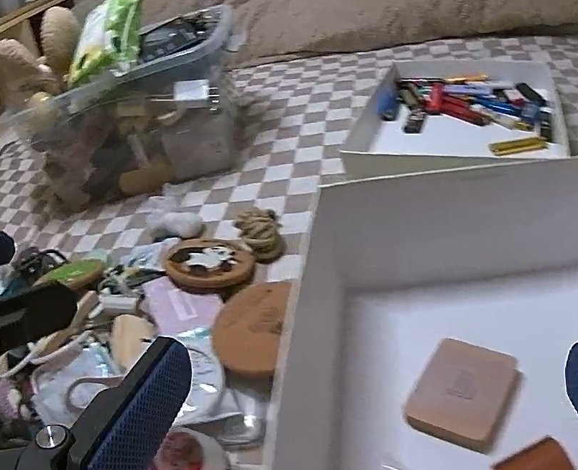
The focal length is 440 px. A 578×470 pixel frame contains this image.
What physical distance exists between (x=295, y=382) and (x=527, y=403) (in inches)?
6.61

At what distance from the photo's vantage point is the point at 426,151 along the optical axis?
0.55 metres

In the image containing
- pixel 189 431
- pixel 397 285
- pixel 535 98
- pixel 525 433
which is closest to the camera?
pixel 525 433

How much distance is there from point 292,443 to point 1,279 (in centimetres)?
49.6

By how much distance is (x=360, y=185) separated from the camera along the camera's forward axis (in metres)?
0.33

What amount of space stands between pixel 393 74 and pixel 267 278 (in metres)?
0.44

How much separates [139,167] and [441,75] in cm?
51.1

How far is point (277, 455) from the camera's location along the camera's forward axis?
182 mm

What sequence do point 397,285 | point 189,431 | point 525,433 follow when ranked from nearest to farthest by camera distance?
point 525,433
point 189,431
point 397,285

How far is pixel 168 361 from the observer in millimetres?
106

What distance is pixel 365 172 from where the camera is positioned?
0.51m

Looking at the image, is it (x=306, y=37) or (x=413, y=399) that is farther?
(x=306, y=37)

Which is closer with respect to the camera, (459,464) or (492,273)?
(459,464)

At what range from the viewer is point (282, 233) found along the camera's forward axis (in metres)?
0.49

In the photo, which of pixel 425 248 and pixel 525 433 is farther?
pixel 425 248

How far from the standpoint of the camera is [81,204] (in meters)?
0.68

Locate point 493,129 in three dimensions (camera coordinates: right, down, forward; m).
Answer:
(0.277, -0.145, 0.552)

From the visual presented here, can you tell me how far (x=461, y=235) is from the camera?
0.34m

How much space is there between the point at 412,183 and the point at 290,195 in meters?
0.24

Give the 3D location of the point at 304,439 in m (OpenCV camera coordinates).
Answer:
(0.004, 0.112, 0.226)

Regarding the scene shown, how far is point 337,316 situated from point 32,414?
296mm

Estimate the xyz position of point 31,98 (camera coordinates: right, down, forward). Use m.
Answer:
(-0.398, -0.192, 0.565)

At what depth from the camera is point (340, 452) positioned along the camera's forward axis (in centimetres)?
28.0
